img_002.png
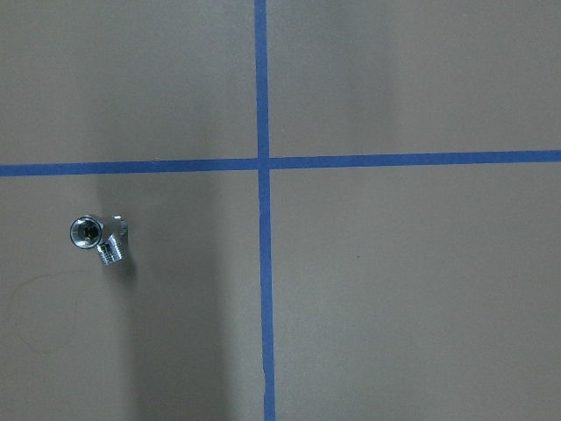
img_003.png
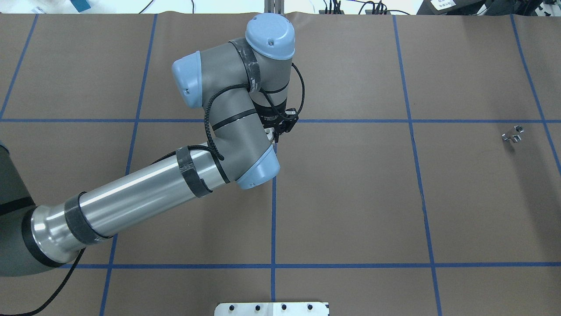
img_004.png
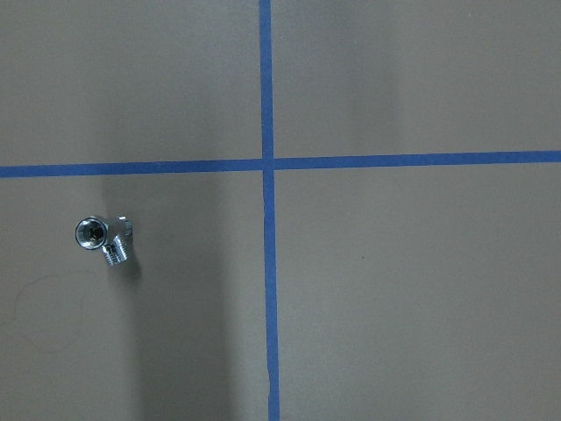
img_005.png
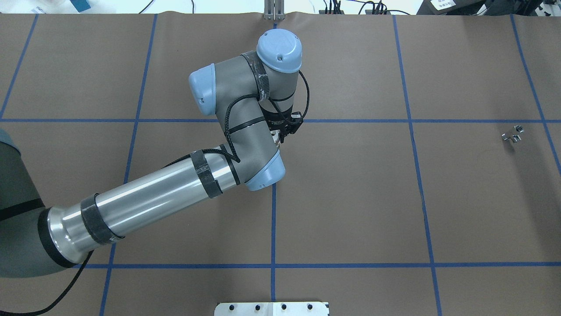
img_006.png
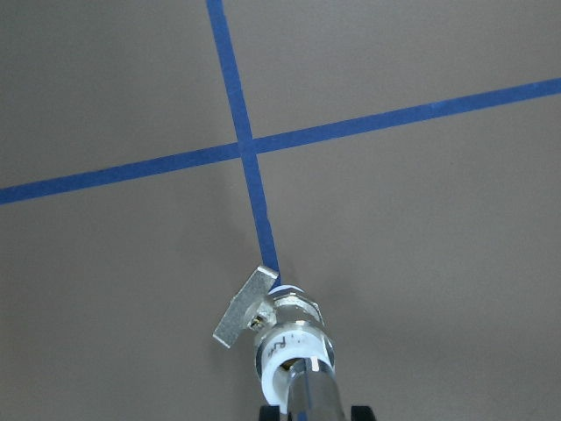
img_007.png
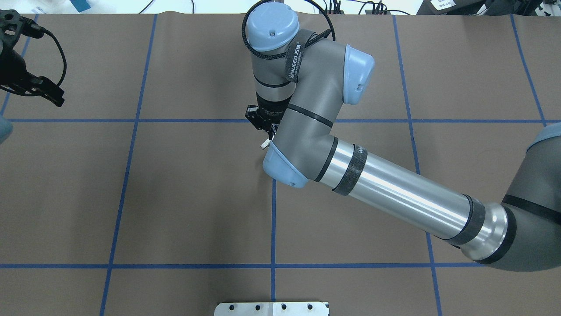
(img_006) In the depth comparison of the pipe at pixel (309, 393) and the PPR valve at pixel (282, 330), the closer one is the pipe.
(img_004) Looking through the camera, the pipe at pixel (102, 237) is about 30.6 centimetres away.
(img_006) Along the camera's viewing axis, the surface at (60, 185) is 25.6 centimetres out.
